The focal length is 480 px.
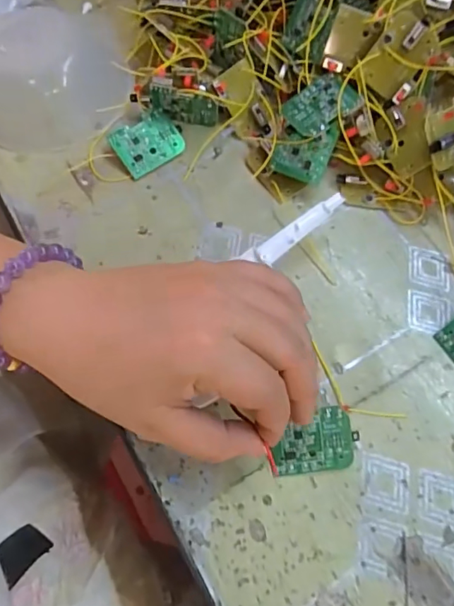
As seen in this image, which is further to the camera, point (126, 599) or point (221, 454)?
point (126, 599)

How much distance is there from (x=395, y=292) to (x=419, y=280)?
1.8 cm

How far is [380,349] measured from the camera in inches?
10.69

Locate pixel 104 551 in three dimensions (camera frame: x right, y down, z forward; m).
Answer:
(-0.079, 0.162, 0.321)

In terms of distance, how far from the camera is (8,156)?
1.083 ft

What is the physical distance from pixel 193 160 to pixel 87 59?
3.76 inches

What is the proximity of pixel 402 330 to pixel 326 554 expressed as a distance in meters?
0.127

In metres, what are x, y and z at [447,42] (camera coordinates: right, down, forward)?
(0.135, -0.159, 0.286)

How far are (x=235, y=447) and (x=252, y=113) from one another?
222mm

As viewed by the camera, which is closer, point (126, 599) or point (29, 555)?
point (29, 555)

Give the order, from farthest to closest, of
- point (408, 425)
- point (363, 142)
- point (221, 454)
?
point (363, 142), point (408, 425), point (221, 454)

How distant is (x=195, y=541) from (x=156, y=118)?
0.847 feet

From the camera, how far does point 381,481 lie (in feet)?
0.810

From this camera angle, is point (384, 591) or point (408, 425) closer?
point (384, 591)

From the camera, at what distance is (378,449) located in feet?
0.829

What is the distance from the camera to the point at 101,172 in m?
0.323

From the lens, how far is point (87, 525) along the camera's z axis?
1.079 feet

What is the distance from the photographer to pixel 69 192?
32.1cm

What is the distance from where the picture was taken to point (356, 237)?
30.2cm

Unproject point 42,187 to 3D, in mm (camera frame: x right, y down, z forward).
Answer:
(-119, -75, 322)

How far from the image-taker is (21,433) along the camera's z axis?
33.3 cm

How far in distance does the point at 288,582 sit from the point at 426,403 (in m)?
0.116

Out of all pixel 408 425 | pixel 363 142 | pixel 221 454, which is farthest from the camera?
pixel 363 142
